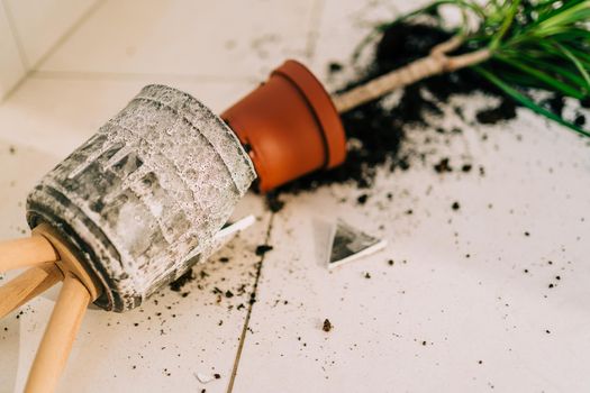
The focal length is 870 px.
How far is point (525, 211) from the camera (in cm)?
78.2
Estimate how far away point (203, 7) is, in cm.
95.7
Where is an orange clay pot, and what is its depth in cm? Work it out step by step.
Location: (288, 126)
Edges: (275, 70), (299, 176)
Apparent span = √((299 − 275)² + (176 − 70)²) = 109 px
Real span ≈ 9.3 cm
Depth = focal length × real span / apparent span = 870 × 9.3 / 109 = 74.2 cm
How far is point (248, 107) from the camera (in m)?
0.746
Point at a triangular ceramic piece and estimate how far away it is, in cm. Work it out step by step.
Location: (351, 245)
Edges: (330, 248), (384, 240)
Apparent span = √((384 − 330)² + (248 − 240)²) = 55 px
Real span ≈ 4.7 cm
Depth = focal length × real span / apparent span = 870 × 4.7 / 55 = 74.3 cm
